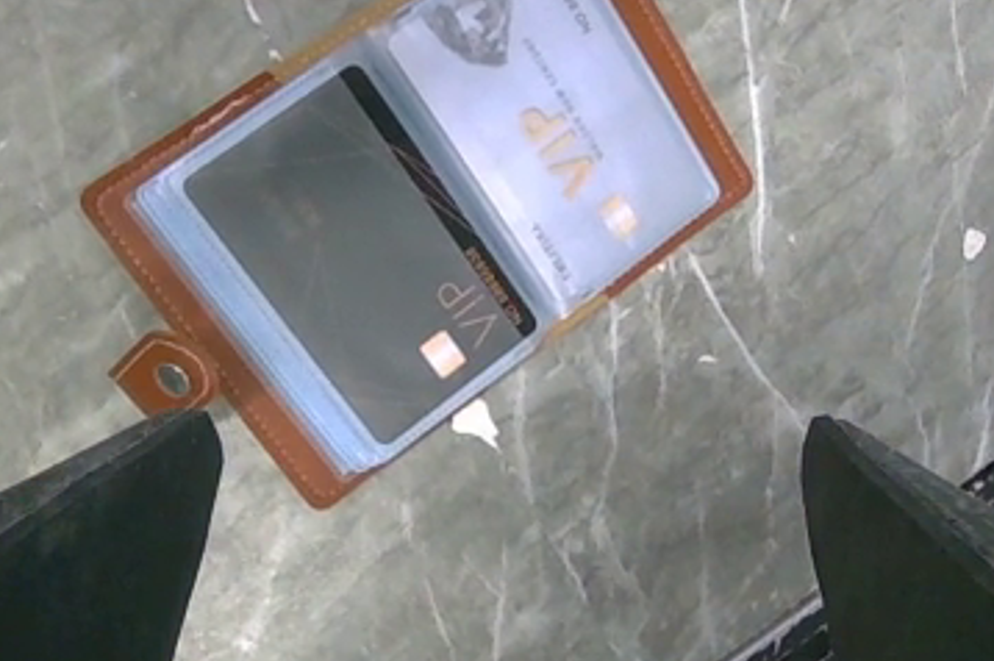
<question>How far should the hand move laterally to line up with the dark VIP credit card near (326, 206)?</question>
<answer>Around 0.059 metres to the left.</answer>
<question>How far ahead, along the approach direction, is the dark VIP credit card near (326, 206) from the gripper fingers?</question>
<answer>0.114 metres from the fingertips.</answer>
